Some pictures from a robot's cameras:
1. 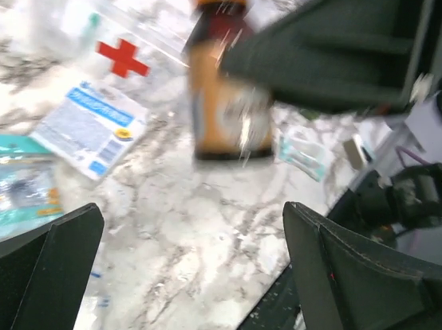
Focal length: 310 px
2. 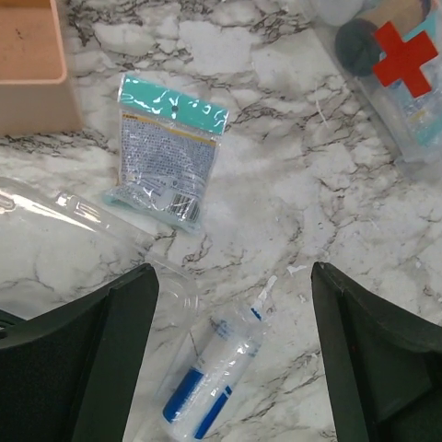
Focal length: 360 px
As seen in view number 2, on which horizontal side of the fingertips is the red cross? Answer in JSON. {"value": "right"}
